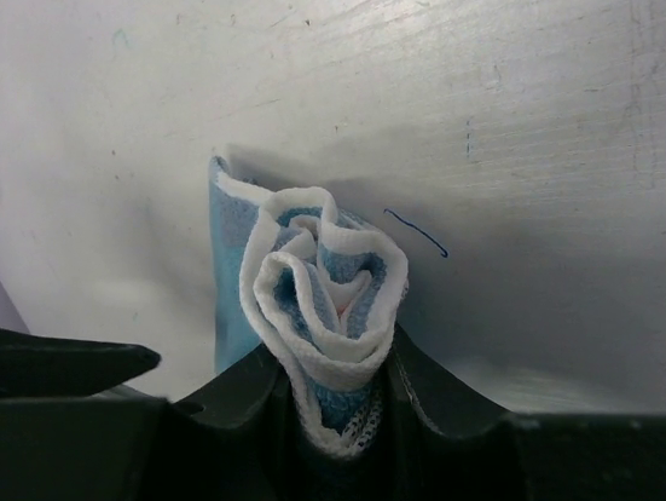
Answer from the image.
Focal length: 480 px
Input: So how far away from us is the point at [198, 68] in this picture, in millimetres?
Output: 175 mm
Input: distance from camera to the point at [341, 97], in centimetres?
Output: 13.8 cm
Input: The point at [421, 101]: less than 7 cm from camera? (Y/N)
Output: N
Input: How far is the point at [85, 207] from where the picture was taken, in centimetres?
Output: 30.9 cm
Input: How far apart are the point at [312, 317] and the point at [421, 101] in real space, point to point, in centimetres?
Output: 6.2 cm
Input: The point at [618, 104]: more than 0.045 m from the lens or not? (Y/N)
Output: Y
